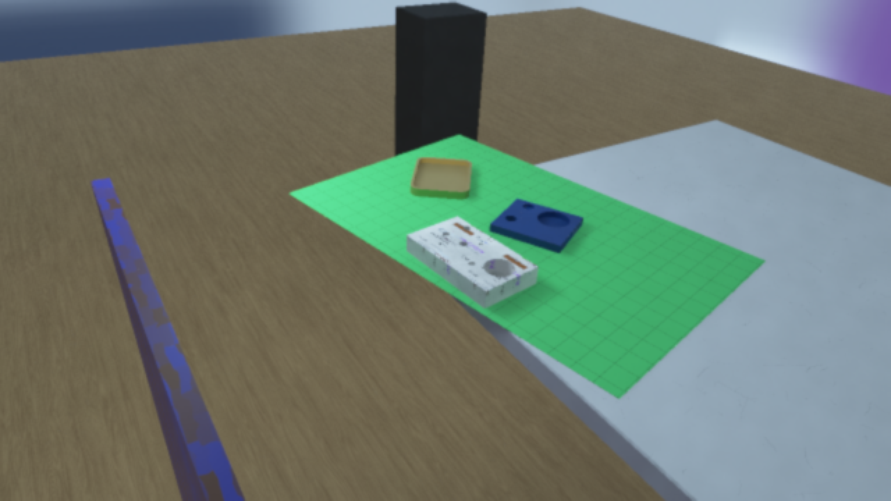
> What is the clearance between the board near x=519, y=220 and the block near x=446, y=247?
39 mm
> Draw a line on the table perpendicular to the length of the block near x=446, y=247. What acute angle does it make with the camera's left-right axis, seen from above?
41 deg
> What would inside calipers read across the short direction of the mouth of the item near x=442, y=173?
84 mm
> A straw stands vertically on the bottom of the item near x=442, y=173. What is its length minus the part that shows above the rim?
9 mm
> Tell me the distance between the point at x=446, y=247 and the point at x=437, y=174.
259 mm
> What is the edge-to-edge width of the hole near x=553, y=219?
47 mm
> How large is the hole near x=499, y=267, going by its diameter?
40 mm
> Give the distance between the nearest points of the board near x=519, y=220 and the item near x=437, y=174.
74 mm
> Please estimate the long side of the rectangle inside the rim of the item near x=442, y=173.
113 mm
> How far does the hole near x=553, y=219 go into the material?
9 mm
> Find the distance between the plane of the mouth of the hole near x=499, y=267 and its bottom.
20 mm
